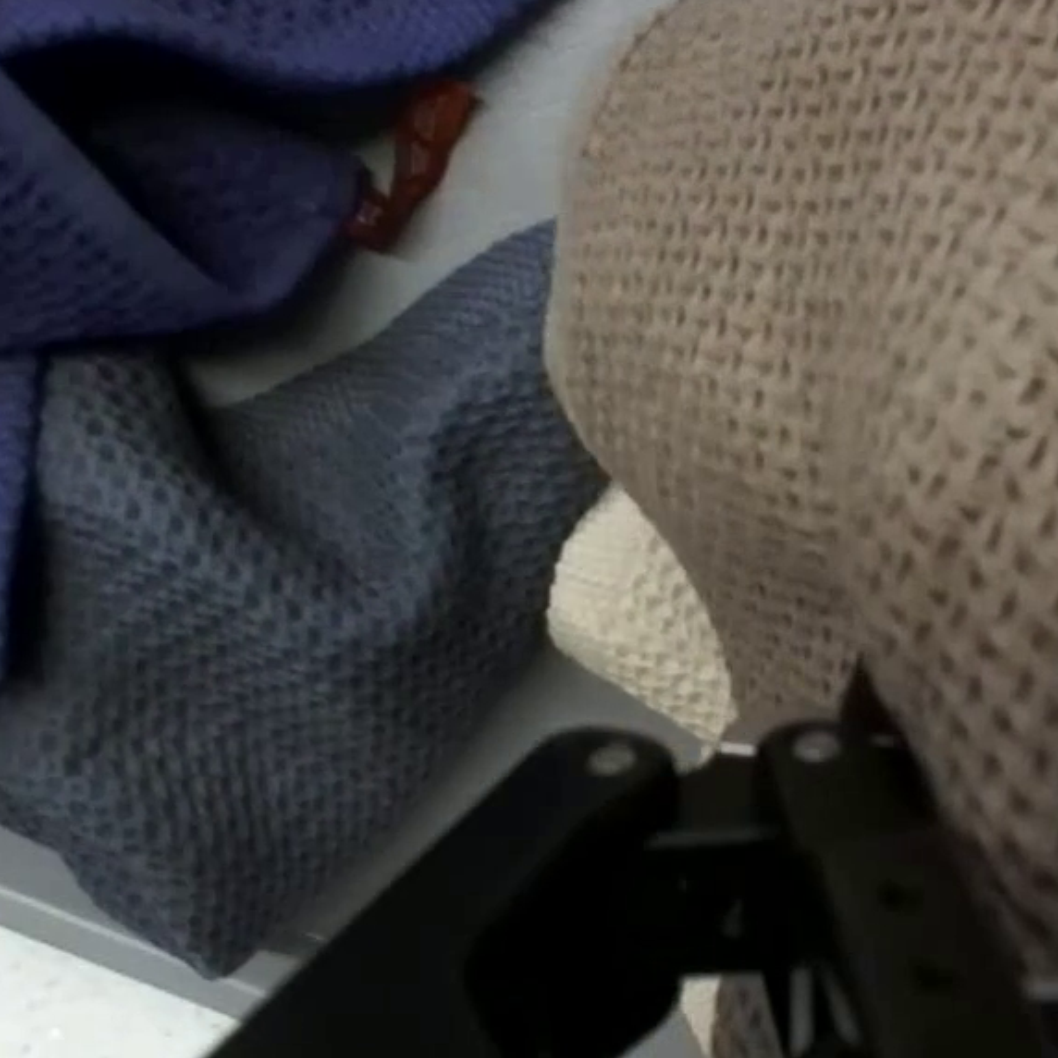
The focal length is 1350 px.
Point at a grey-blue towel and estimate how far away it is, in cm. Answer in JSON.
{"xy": [280, 611], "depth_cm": 25.2}
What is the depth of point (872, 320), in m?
0.132
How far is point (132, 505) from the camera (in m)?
0.248
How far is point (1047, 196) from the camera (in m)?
0.119
